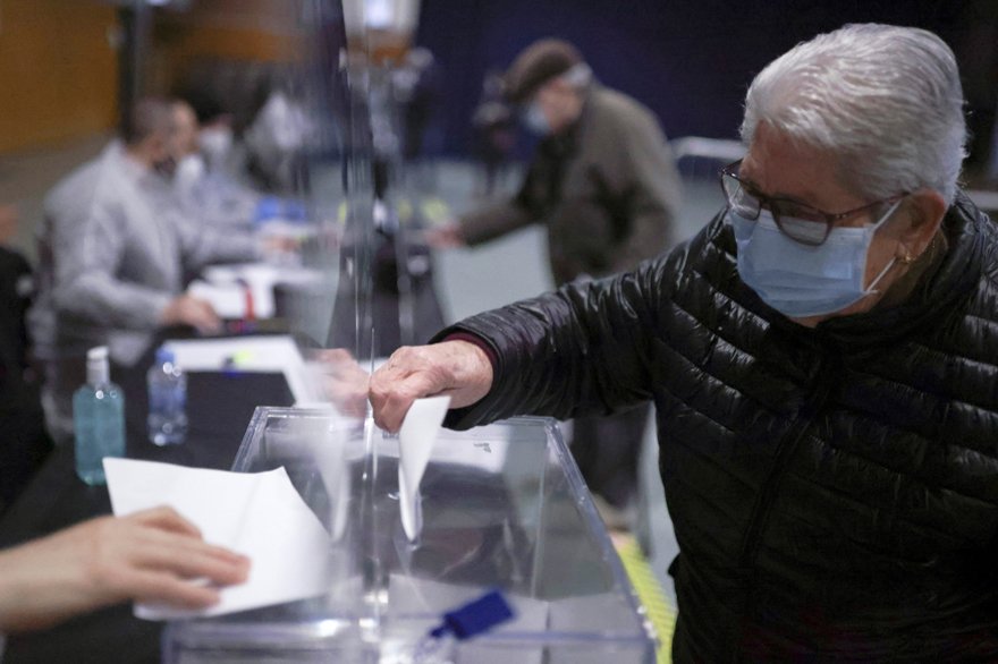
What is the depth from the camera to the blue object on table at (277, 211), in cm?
388.9
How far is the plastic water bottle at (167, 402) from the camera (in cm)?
175.6
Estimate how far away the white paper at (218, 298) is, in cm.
270.3
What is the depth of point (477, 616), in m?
0.644
